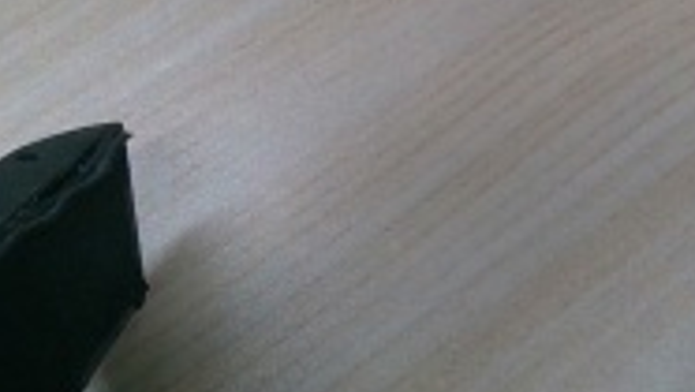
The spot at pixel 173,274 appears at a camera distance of 106 millimetres.
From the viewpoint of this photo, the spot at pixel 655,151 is 106 millimetres away.
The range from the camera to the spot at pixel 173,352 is 103 millimetres.
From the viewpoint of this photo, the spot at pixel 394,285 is 103 millimetres away.
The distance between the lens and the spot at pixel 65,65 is 119 millimetres.
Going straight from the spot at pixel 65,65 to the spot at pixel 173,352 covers 45 millimetres.
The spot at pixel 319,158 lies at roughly 110 millimetres from the camera.
